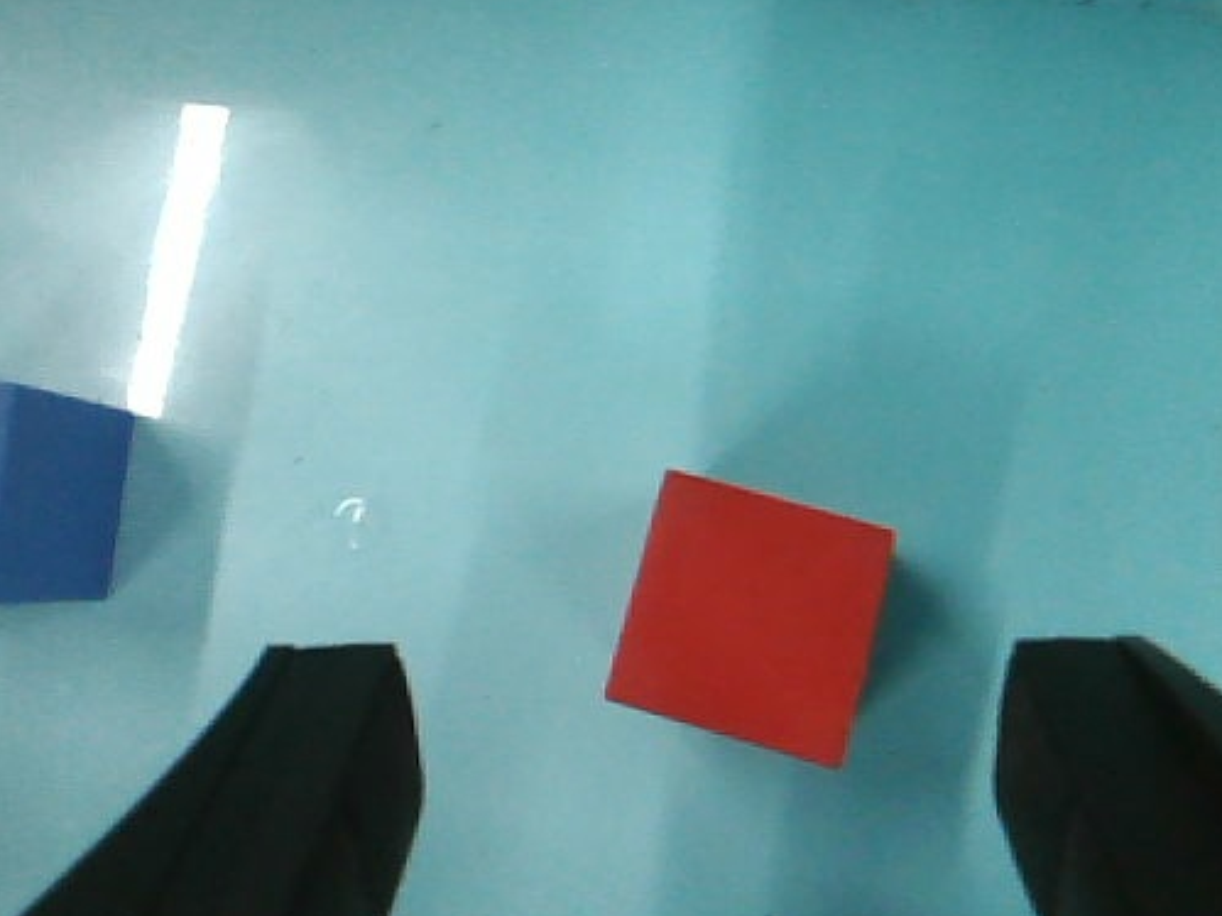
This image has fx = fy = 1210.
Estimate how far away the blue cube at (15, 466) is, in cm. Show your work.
Actual span: about 3.5 cm
Edge pixels: (8, 604), (20, 386)
Span in pixels = sqrt((20 - 8)^2 + (604 - 386)^2) = 218 px
Distance = focal length * actual span / span in pixels = 1210 * 3.5 / 218 = 19.4 cm
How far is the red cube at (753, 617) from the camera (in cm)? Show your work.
Actual span: about 3.5 cm
Edge pixels: (635, 585), (874, 651)
Span in pixels = sqrt((874 - 635)^2 + (651 - 585)^2) = 248 px
Distance = focal length * actual span / span in pixels = 1210 * 3.5 / 248 = 17.1 cm
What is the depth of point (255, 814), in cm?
8.9
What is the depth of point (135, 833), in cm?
8.6
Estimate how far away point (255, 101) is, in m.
0.240
